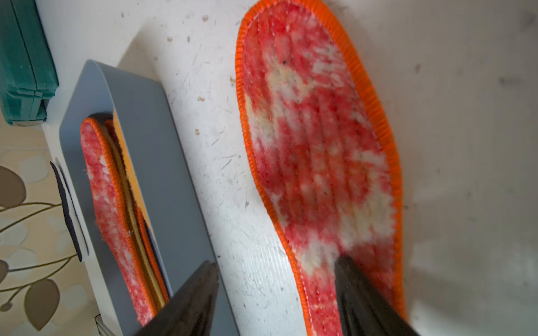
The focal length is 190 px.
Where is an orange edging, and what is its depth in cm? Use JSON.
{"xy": [389, 147], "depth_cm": 7.8}
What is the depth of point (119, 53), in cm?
18.6
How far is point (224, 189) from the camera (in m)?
0.142
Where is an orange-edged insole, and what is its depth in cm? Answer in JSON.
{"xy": [324, 160], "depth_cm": 9.2}
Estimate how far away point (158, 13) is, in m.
0.145
